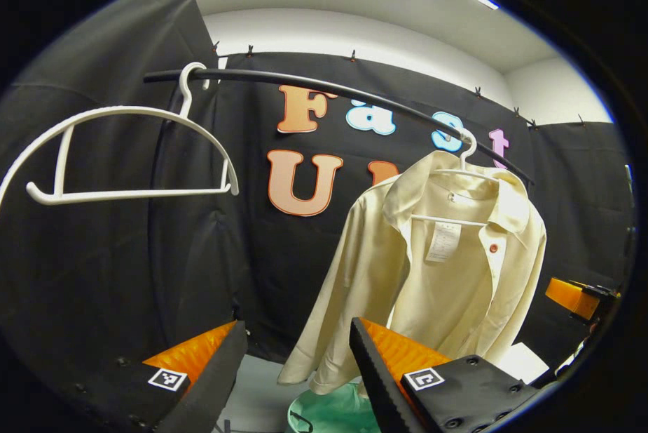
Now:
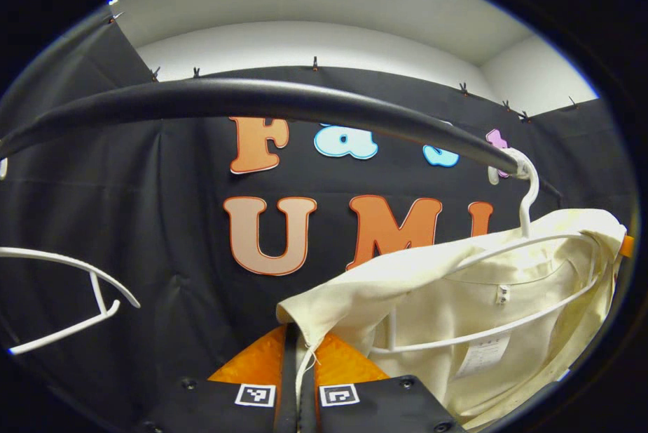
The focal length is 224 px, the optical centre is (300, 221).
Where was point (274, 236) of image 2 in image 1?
[306, 183]
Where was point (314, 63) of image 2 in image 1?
[353, 55]
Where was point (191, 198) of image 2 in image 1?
[237, 149]
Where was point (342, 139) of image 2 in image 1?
[368, 117]
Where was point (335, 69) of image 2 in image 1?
[369, 62]
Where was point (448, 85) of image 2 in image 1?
[464, 87]
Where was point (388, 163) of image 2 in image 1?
[402, 141]
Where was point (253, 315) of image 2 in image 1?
[275, 254]
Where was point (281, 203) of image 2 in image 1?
[315, 158]
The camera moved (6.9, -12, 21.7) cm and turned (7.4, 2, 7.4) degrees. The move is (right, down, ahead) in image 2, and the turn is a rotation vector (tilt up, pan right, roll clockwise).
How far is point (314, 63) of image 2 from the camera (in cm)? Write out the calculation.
Same point in image 1: (353, 55)
Lens distortion: too large to triangulate
Depth by eye ~ 84.1 cm
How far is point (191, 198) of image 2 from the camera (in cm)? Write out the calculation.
Same point in image 1: (237, 149)
Lens distortion: too large to triangulate
Depth by eye ~ 88.9 cm
